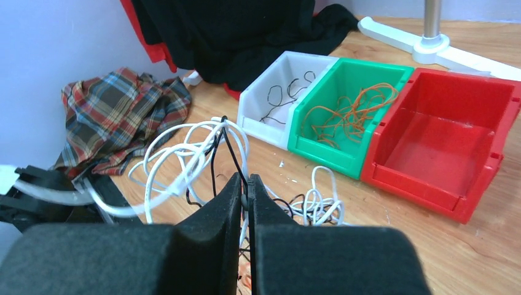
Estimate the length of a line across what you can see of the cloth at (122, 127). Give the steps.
Physical size ~ 23.2 cm
Opposite edges: (117, 174), (129, 69)
Size in the image = sqrt((129 - 117)**2 + (174 - 69)**2) = 106 px
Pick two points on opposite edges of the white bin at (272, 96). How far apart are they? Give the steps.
Physical size ~ 18.5 cm
Opposite edges: (255, 137), (302, 53)
Size in the image = sqrt((302 - 255)**2 + (137 - 53)**2) = 96 px
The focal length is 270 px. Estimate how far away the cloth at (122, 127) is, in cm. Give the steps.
Distance from the camera = focal length * physical size / size in the image = 270 * 23.2 / 106 = 59.1 cm
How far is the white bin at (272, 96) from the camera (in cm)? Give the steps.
Distance from the camera = focal length * physical size / size in the image = 270 * 18.5 / 96 = 52.0 cm
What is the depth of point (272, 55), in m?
0.612
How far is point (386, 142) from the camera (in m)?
0.345
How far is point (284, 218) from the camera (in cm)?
8.4
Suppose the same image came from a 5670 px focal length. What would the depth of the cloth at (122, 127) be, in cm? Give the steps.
Distance from the camera = focal length * physical size / size in the image = 5670 * 23.2 / 106 = 1241.0 cm
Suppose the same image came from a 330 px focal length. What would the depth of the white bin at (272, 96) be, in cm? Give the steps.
Distance from the camera = focal length * physical size / size in the image = 330 * 18.5 / 96 = 63.6 cm
